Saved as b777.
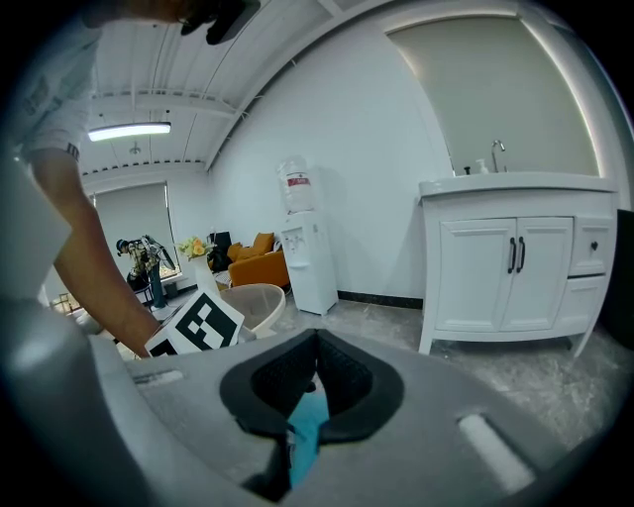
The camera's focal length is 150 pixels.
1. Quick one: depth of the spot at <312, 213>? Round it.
116 centimeters
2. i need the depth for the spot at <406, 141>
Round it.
77 centimeters
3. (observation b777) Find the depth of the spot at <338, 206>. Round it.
122 centimeters
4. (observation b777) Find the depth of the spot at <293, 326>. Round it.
113 centimeters
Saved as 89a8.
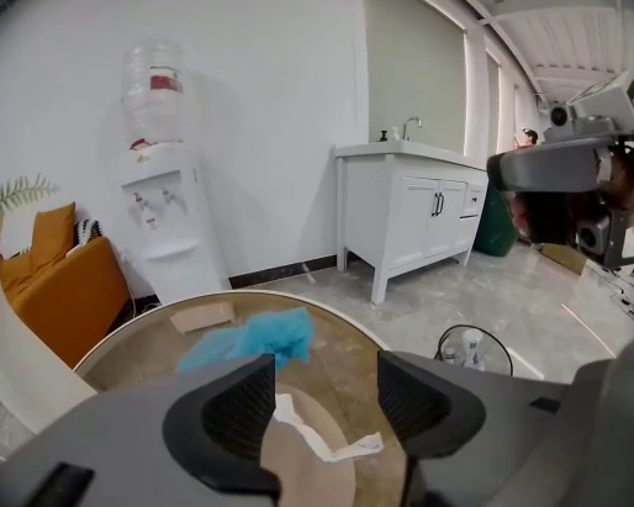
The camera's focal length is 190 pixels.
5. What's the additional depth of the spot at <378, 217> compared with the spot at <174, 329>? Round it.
50 centimeters
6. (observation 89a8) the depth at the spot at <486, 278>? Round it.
109 centimeters
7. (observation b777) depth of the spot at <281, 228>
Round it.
122 centimeters
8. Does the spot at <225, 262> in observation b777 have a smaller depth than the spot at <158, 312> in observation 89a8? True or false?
False
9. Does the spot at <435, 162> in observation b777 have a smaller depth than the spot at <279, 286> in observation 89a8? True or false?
True
